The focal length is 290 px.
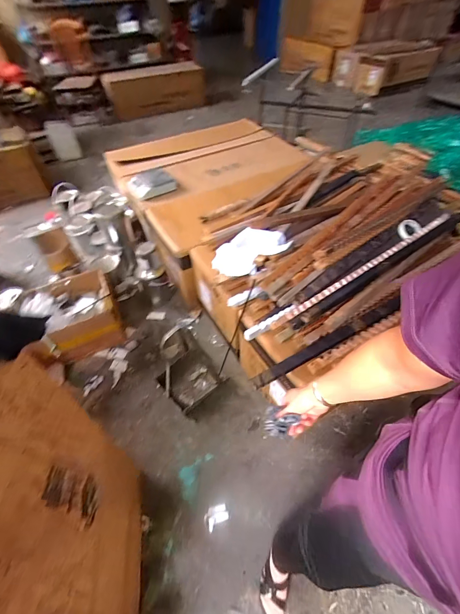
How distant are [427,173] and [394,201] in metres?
0.688

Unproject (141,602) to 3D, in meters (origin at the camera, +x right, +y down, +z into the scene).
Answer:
(-0.272, 0.907, 0.878)

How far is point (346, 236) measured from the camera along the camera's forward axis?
106.1 cm

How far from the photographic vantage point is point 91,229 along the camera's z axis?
1799 millimetres

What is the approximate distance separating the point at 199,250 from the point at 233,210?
0.973 feet

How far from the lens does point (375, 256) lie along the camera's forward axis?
108.6 cm

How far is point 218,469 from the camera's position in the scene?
42.83 inches

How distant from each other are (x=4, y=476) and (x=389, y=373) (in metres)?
0.578

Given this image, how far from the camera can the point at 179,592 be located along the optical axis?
89.9 cm

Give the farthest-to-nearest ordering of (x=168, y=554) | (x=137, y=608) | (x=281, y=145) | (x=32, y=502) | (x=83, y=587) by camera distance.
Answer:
(x=281, y=145) > (x=168, y=554) > (x=137, y=608) > (x=83, y=587) > (x=32, y=502)

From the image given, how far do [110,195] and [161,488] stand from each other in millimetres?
1768

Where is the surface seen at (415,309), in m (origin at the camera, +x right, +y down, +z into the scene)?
(0.168, 0.002, 0.260)

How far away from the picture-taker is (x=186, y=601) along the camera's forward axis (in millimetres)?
888

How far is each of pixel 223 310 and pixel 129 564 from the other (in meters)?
0.941

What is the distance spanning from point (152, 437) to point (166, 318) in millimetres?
591

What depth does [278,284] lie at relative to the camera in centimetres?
101.0

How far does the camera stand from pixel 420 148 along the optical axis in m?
2.060

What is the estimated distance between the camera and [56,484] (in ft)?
1.870

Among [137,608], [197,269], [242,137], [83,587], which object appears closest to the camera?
[83,587]

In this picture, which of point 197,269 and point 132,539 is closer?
point 132,539

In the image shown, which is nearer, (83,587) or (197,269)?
(83,587)

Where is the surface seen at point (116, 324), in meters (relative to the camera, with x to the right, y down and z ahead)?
(-0.547, 0.085, 1.398)

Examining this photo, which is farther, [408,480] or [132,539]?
[132,539]
